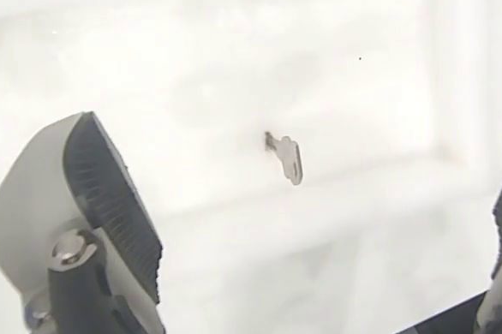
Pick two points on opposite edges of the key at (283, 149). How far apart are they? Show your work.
Physical size ≈ 3.0 cm
Edge pixels: (271, 132), (302, 175)
Apparent size = √((302 - 271)² + (175 - 132)²) = 53 px
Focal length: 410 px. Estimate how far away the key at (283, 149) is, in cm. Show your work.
Distance = focal length × physical size / apparent size = 410 × 3.0 / 53 = 23.2 cm
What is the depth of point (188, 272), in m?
0.214
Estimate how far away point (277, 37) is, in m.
0.218
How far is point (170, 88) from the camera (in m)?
0.213
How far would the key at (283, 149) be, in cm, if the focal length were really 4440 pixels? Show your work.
Distance = focal length × physical size / apparent size = 4440 × 3.0 / 53 = 251.3 cm
